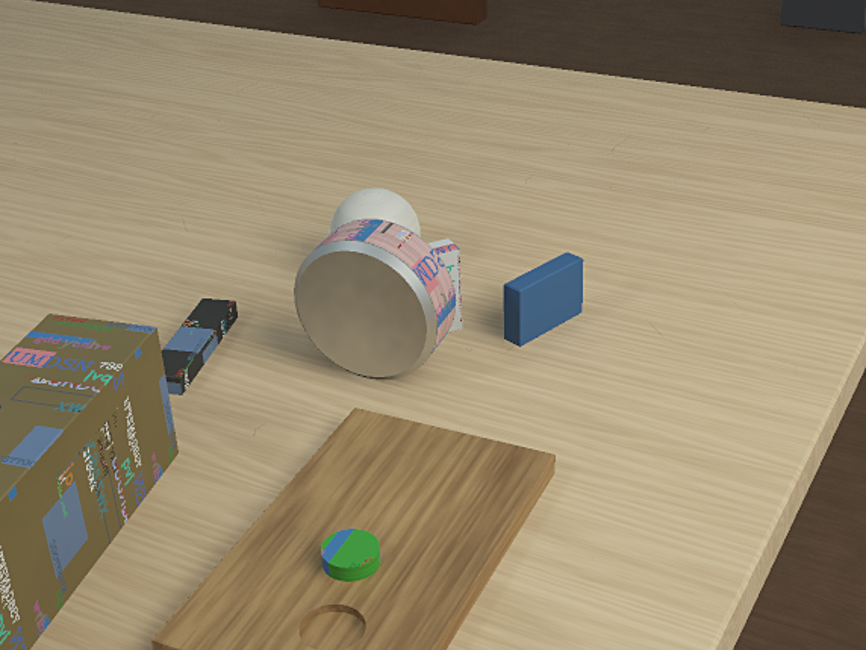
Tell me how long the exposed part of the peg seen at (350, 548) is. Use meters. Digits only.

0.008

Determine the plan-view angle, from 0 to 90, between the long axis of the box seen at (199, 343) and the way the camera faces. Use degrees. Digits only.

15

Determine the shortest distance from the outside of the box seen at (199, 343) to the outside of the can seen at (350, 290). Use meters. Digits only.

0.060

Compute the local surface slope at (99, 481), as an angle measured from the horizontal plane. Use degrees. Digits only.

90

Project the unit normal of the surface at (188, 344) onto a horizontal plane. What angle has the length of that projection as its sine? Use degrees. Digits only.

0

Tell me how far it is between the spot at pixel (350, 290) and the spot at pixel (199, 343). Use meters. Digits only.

0.105

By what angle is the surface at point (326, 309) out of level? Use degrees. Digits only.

90

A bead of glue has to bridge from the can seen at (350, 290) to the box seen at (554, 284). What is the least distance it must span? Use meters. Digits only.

0.036

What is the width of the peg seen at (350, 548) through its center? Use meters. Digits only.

0.026

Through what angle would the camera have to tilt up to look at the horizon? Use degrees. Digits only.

31

